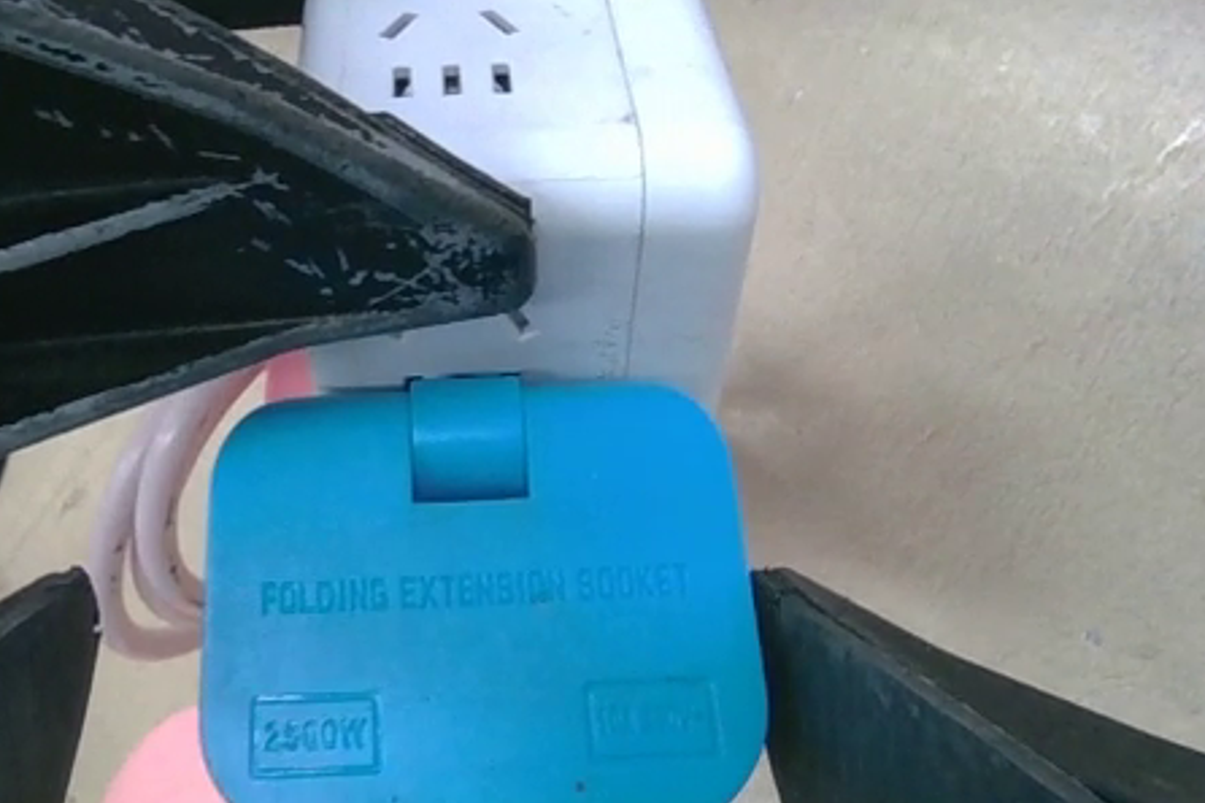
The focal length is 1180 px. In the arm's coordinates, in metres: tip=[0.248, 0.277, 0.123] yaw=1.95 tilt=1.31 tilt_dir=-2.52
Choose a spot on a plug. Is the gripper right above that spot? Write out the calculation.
Plug: at (544, 63)
Where the gripper would land: (420, 583)
Offset right in the picture ≈ 0.028 m
Offset up in the picture ≈ 0.062 m
Picture right, in the arm's axes = (cos(yaw), sin(yaw)) = (cos(1.95), sin(1.95)) = (-0.370, 0.929)
Picture up, in the arm's axes = (-sin(yaw), cos(yaw)) = (-0.929, -0.370)
Move = offset right × picture right + offset up × picture up = 0.028 × (-0.370, 0.929) + 0.062 × (-0.929, -0.370) = (-0.068, 0.003) m
New position = tip + move = (0.248, 0.277) + (-0.068, 0.003) = (0.180, 0.280) m
Distance to move = √((-0.068)² + 0.003²) = 0.068 m
Lined up (within 0.02 m)? 0.068 ≥ 0.02, so no
